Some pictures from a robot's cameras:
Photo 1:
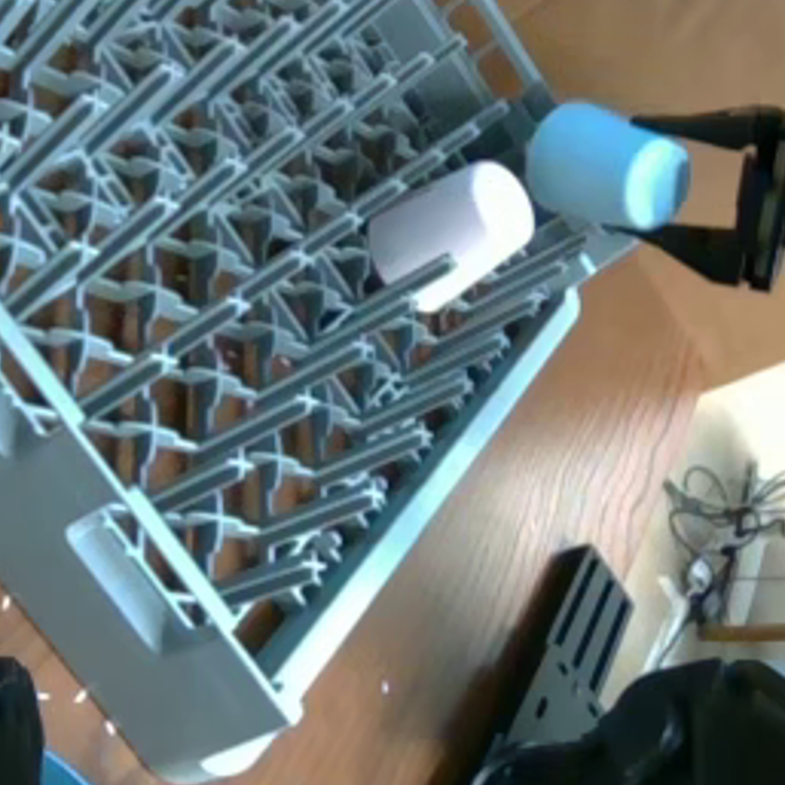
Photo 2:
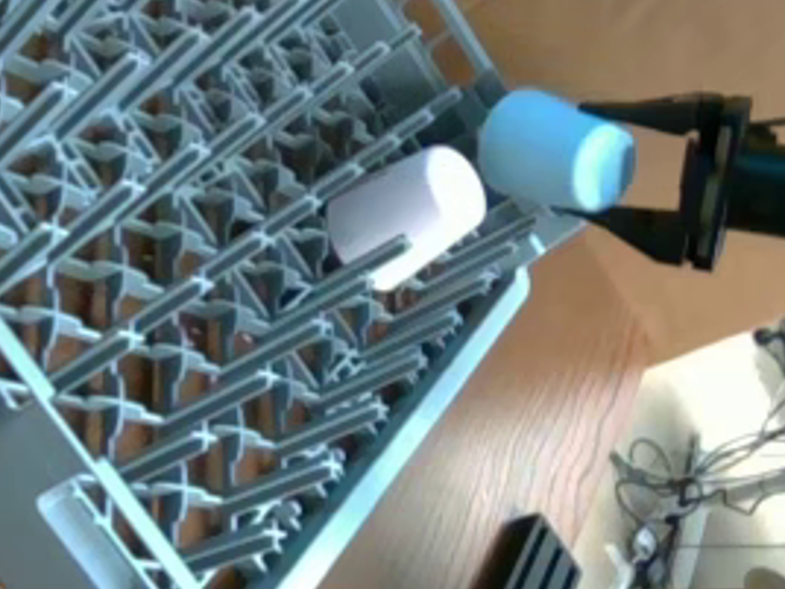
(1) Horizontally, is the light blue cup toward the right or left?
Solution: right
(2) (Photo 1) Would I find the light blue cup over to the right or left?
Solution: right
